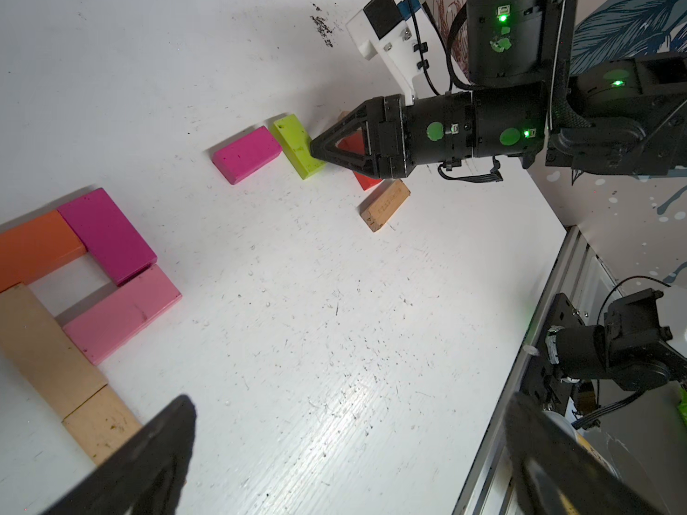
How far to go forward till I'm level with the light pink block near (99, 331) in centimetres? Round it.
Answer: 9 cm
How far to go forward till I'm level with the orange block near (15, 257) in centimetres? Round it.
Answer: 10 cm
How far to go forward till I'm level with the lime green block near (289, 131) in centimetres? Round it.
Answer: 27 cm
how do i move the hand so it points straight at the lime green block near (289, 131), left/right and up/down
Answer in centimetres. Round it.
Answer: Left by 6 cm / up by 3 cm
Left or right of the claw is the orange block near (15, 257)?
Answer: Left
Compute the lateral displacement of the light pink block near (99, 331) from the center of the fingertips. Answer in centimetres. Round it.
Answer: Left by 15 cm
